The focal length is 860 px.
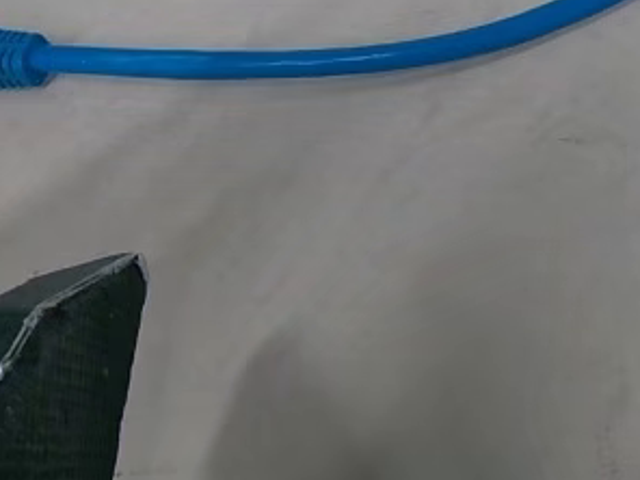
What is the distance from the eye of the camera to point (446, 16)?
15.2 cm

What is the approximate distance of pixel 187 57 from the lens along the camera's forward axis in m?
0.15

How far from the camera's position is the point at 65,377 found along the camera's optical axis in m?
0.08

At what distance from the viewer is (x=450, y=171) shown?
13.1cm

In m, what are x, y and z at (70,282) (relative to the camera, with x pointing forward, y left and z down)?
(0.087, 0.025, 0.004)

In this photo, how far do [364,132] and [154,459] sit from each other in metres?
0.06

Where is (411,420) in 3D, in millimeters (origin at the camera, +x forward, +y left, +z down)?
(108, -12, 23)

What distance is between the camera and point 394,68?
146 mm

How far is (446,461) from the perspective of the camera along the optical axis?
10.4 cm

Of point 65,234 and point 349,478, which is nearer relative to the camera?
point 349,478

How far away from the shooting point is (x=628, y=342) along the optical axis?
10.9 centimetres

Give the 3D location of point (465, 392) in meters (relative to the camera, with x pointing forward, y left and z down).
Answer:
(0.109, -0.019, 0.019)

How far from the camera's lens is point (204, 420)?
0.11m

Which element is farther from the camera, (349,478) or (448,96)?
(448,96)

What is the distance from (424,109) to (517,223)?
28 millimetres

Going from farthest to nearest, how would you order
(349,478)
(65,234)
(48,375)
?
(65,234) → (349,478) → (48,375)

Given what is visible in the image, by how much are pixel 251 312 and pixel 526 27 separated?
2.75 inches

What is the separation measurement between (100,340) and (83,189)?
0.196 ft

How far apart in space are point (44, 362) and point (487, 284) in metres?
0.06

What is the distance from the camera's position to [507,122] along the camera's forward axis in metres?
0.14

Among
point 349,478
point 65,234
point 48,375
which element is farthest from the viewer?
point 65,234

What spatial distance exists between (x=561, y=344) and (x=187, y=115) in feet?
0.25
